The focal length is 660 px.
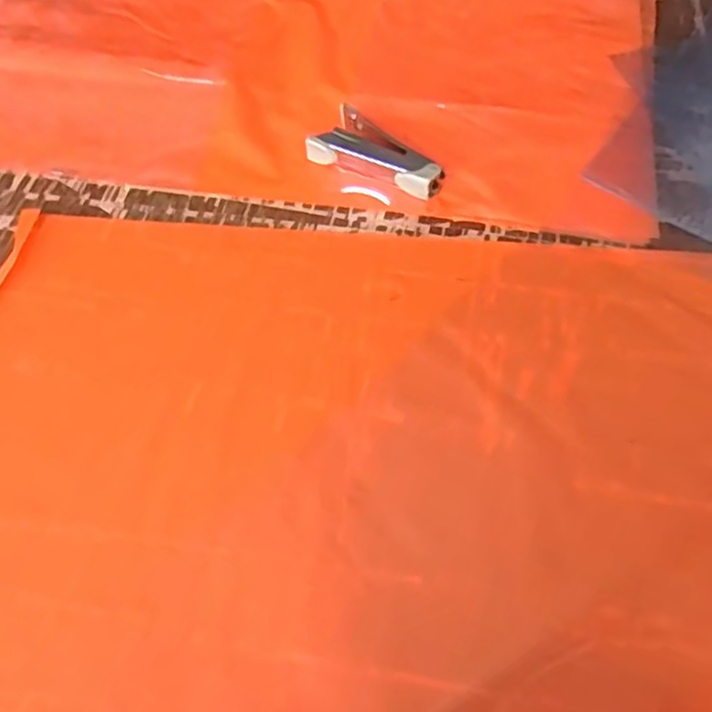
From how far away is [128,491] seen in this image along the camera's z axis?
1.053ft

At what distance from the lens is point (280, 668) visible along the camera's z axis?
0.280 m

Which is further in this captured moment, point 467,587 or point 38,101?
point 38,101

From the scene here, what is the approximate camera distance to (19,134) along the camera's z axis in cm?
46.8

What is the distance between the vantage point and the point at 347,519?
12.35 inches

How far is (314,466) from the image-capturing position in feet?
1.070

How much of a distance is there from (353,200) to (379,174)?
2.9 cm

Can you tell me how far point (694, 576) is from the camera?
28.8 centimetres

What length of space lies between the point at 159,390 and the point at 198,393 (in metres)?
0.021

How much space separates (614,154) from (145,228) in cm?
31.2

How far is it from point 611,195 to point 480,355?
15.3 cm

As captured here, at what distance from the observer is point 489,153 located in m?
0.441

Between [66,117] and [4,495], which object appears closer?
[4,495]

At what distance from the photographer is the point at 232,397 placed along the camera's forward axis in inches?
13.70

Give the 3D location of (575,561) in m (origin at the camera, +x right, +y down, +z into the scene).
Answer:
(0.099, 0.093, 0.299)

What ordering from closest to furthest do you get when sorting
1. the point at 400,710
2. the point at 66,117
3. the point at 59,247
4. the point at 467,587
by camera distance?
1. the point at 400,710
2. the point at 467,587
3. the point at 59,247
4. the point at 66,117

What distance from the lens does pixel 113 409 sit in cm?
34.7

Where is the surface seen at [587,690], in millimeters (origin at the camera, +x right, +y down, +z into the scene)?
(95, 137, 270)

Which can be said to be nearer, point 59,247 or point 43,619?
point 43,619

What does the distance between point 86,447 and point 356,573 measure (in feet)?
0.497

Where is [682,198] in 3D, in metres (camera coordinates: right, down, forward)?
(0.210, -0.102, 0.424)

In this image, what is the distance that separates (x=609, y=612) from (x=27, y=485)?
279 millimetres

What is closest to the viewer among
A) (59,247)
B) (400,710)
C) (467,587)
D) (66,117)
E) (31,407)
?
(400,710)
